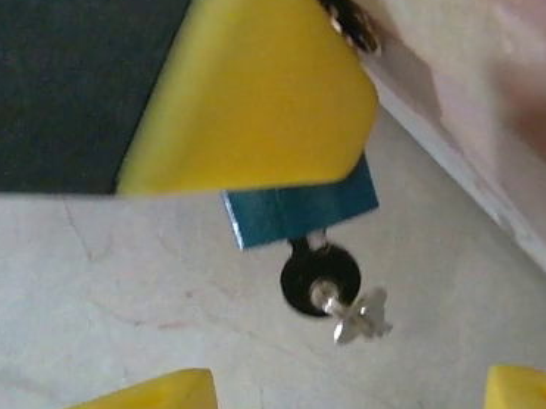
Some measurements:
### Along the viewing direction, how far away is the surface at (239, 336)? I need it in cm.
16.3

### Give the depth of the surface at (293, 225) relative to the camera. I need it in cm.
9.4

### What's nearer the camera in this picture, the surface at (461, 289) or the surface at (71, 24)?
surface at (71, 24)

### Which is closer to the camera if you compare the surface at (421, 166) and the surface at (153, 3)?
surface at (153, 3)

